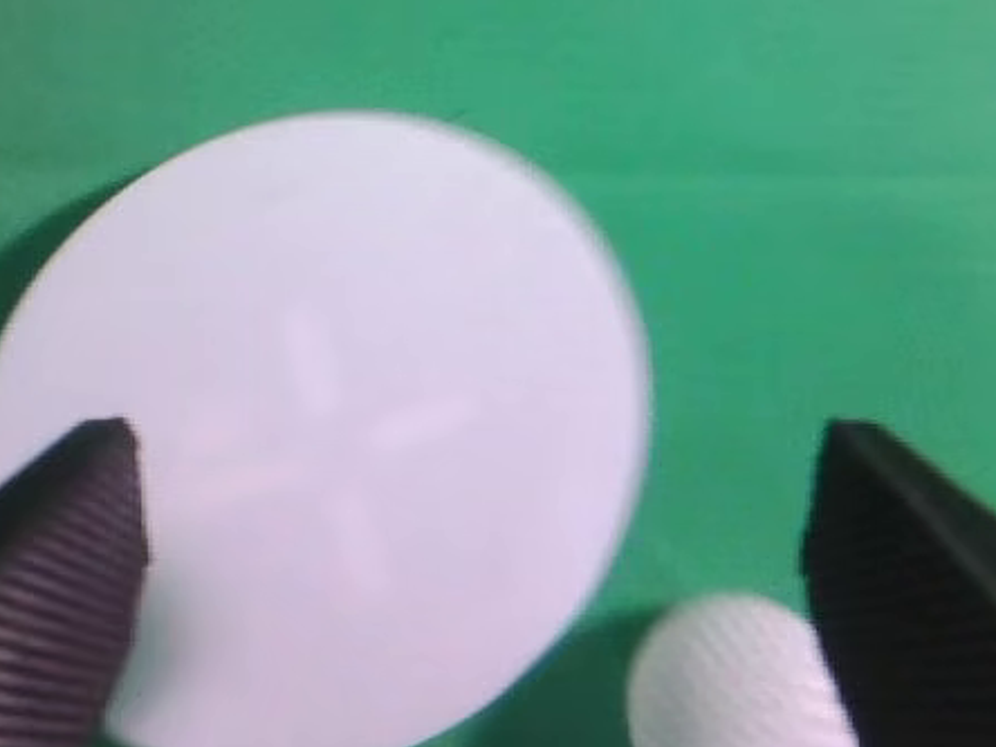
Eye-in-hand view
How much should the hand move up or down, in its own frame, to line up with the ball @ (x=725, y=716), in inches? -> 3.4 inches down.
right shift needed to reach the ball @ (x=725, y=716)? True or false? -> True.
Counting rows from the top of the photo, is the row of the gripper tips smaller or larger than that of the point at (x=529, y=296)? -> Larger.
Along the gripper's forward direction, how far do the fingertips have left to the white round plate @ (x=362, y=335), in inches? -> 3.1 inches.
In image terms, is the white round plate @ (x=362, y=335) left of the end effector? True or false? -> True.
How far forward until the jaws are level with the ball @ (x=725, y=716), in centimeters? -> 5.5 centimeters.
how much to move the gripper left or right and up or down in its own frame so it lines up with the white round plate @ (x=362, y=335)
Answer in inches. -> 0.8 inches to the left, then 0.8 inches down.
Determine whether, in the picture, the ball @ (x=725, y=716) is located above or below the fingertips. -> Below.
